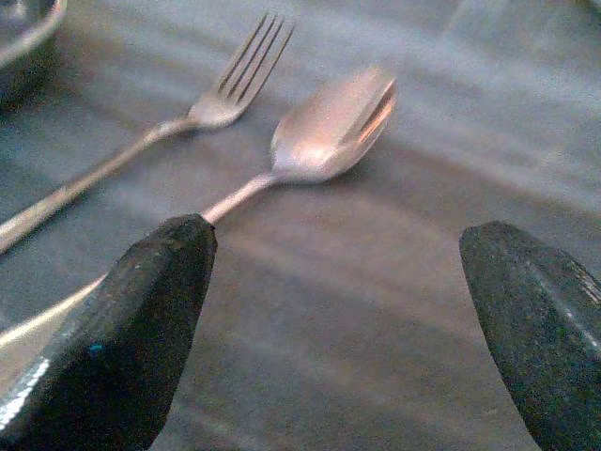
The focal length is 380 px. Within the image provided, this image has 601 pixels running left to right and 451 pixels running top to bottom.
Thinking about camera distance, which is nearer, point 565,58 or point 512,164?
point 512,164

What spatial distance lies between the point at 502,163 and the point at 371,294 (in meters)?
0.10

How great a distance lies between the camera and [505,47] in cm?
25.7

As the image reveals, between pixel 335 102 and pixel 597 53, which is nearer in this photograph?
pixel 335 102

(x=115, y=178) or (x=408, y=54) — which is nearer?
(x=115, y=178)

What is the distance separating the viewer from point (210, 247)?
9.7cm

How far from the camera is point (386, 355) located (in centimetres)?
11.3

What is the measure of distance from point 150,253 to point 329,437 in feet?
0.22

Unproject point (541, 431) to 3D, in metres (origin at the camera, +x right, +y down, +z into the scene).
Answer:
(0.042, 0.038, 0.066)

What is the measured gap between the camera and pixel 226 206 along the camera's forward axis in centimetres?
14.1

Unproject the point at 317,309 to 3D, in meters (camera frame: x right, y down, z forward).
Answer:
(0.005, 0.029, 0.120)

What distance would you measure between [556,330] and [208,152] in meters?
0.14

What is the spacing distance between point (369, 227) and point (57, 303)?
0.11 metres

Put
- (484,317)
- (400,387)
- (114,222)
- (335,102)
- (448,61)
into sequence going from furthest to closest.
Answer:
(448,61) > (335,102) > (114,222) > (400,387) > (484,317)

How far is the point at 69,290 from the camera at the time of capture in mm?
117

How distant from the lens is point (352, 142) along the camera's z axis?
152 millimetres

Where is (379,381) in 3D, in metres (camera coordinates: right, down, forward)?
(0.023, 0.047, 0.108)

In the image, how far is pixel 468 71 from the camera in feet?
0.75

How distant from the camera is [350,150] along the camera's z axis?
150 millimetres

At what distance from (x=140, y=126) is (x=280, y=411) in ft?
0.44

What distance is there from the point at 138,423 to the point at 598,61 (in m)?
0.33

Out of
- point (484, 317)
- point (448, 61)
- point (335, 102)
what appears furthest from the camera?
point (448, 61)

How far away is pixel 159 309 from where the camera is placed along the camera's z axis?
0.07m
